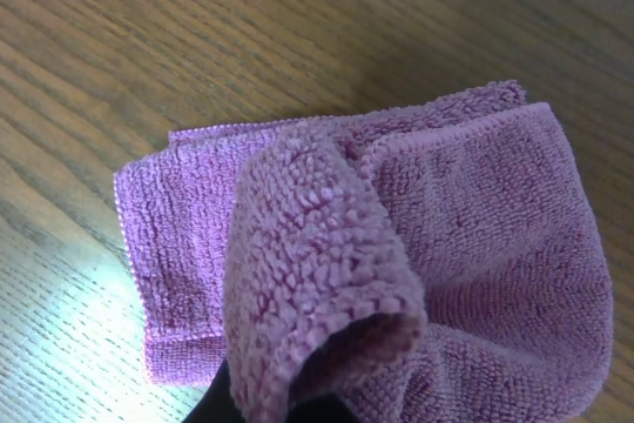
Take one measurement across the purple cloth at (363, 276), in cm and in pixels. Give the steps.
True span ≈ 16.6 cm
Endpoints: (146, 310), (599, 240)
Span in pixels = √((599 - 146)² + (310 - 240)²) = 458 px
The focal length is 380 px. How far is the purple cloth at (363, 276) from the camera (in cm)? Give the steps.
Depth = focal length · true span / span in pixels = 380 · 16.6 / 458 = 13.8 cm
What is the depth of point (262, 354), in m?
0.07
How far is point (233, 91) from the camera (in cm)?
16.6
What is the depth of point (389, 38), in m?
0.16
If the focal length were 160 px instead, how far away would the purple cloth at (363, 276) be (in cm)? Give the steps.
Depth = focal length · true span / span in pixels = 160 · 16.6 / 458 = 5.8 cm
